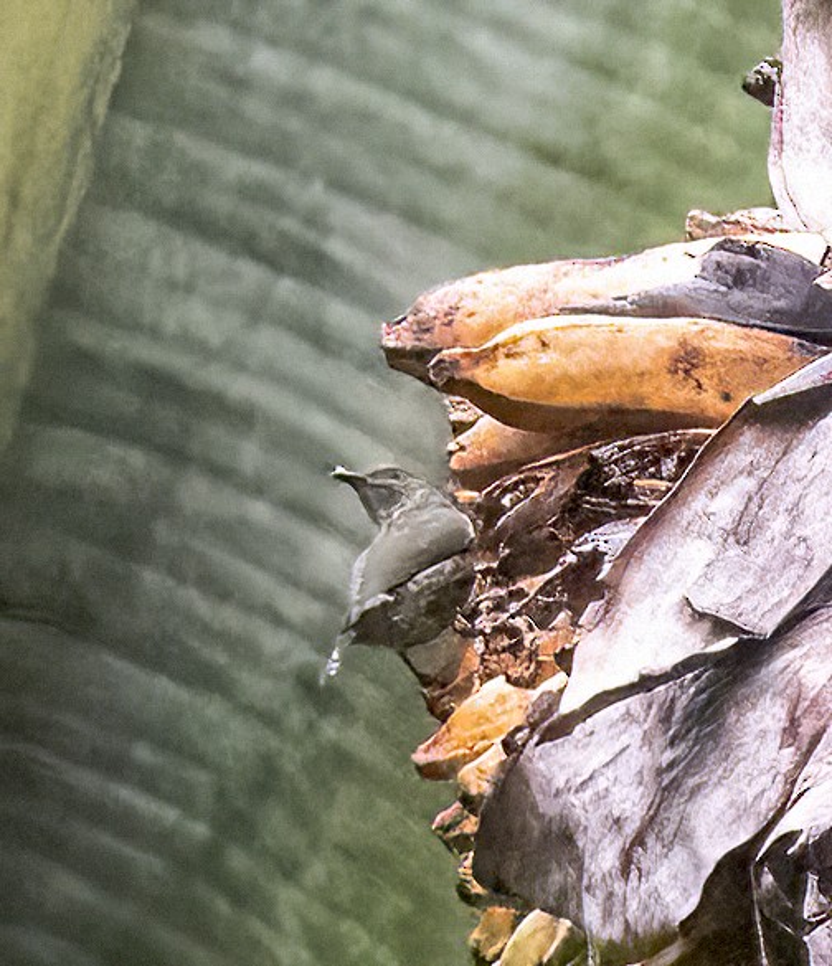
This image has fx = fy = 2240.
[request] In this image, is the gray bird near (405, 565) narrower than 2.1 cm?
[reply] Nope.
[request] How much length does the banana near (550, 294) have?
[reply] Around 15.3 cm.
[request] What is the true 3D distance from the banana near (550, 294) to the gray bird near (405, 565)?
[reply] Around 10.4 cm.
